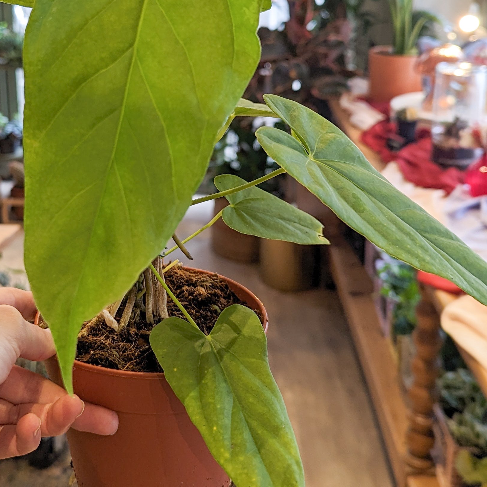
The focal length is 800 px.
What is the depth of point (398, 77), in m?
2.734
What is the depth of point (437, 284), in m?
1.517
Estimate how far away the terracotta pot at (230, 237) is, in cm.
344.5
